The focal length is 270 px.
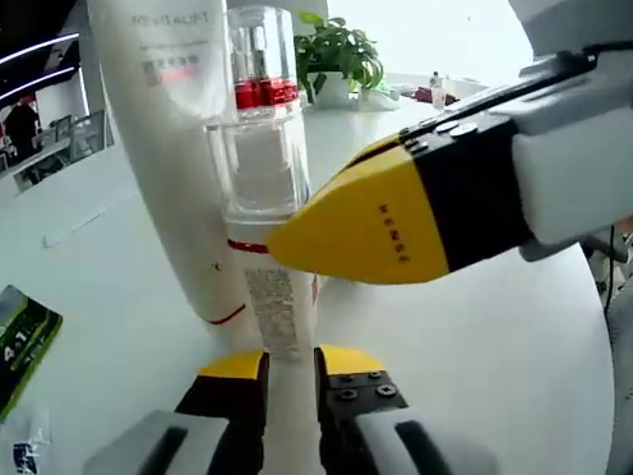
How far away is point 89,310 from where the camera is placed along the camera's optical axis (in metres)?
0.148

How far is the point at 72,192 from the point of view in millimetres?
363

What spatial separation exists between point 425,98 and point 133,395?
4.602 ft

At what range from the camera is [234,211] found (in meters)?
0.077

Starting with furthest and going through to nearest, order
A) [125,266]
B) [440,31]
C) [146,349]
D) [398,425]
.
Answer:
[440,31] → [125,266] → [146,349] → [398,425]

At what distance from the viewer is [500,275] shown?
177mm

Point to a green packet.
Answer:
(13, 342)

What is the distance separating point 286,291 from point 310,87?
32.96 inches

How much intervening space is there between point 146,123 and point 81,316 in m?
0.181

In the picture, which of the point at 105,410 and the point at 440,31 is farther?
the point at 440,31

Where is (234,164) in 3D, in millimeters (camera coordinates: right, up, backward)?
(-23, 20, -71)

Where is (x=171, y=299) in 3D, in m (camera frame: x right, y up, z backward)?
(-0.101, -0.045, -0.168)

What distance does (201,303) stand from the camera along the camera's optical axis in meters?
0.111

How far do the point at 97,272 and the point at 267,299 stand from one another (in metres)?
0.202

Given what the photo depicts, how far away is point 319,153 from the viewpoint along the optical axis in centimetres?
40.9

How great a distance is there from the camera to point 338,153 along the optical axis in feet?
1.329

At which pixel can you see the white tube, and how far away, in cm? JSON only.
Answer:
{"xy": [175, 110], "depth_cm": 6.9}

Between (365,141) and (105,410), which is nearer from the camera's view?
(105,410)

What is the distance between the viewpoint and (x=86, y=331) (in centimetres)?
13.3
